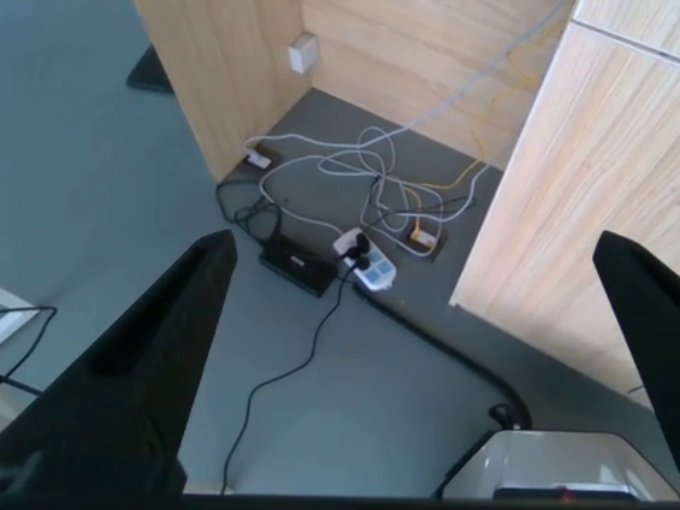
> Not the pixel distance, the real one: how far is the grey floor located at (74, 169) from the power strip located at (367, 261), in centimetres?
79.8 centimetres
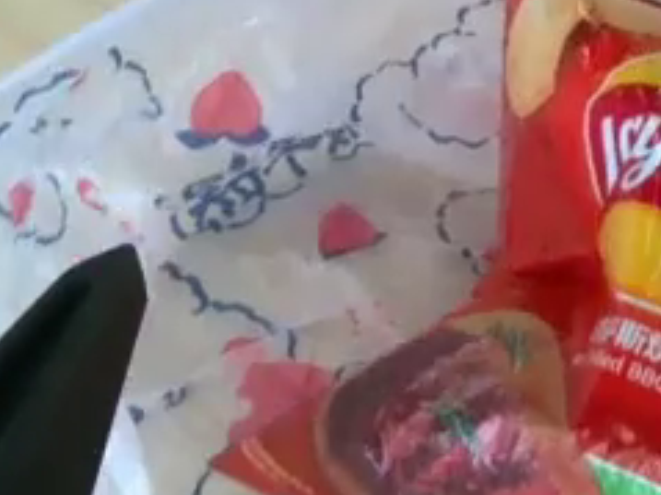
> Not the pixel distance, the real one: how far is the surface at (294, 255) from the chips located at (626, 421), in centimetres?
16.7 centimetres
